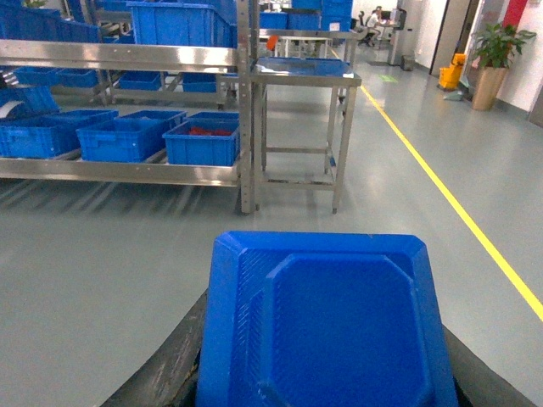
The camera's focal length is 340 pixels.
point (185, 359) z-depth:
6 cm.
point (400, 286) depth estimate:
7 cm.
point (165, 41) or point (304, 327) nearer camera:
Point (304, 327).
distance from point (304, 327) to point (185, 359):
2 cm.
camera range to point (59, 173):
175 cm.
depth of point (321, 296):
7 cm.
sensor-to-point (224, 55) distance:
144 cm.
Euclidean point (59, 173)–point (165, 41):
89 cm.
